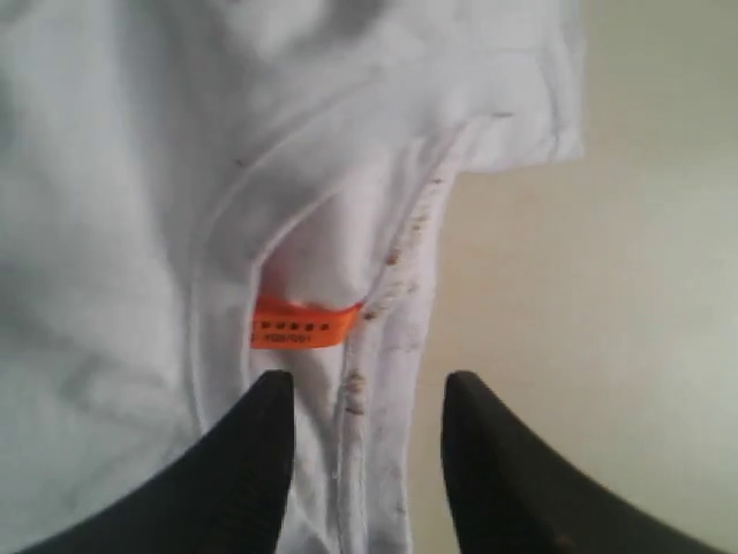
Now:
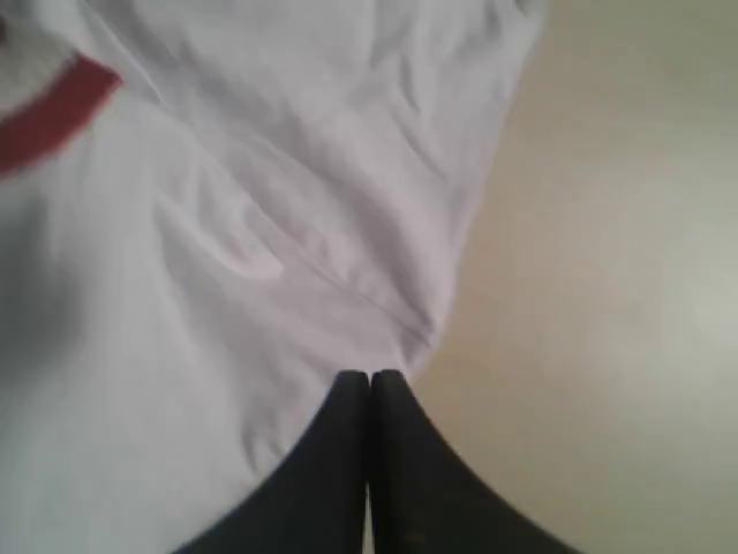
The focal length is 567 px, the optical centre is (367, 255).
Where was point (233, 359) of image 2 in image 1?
hidden
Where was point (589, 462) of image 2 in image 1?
[663, 476]
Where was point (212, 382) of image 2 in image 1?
hidden
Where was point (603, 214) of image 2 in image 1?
[644, 197]
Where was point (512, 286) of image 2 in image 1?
[554, 281]
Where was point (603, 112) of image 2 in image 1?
[630, 91]
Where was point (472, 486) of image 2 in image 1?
on the gripper
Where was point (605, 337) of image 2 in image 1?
[664, 332]
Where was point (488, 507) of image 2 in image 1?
on the gripper
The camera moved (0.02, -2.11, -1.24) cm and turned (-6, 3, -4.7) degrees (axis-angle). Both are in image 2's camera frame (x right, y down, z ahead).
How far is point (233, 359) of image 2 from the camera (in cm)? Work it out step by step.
Same point in image 1: hidden, so can't triangulate
Estimated depth ~ 21.4 cm
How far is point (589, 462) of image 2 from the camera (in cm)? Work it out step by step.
Same point in image 1: (663, 476)
Lens distortion: small
Without the rotation = (663, 476) rotated by (6, -3, 4.7) degrees = (601, 426)
Parallax in y = 426 - 462 = -36 px
Pixels from centre = 426 - 255 = 171 px
Depth = (focal length * move down - pixels from centre * move ahead) / parallax = (567 * (-2.11) - 171 * (-1.24)) / (-36) = (-1196.37 - (-212.04)) / (-36) = -984.33 / (-36) = 27.3 cm
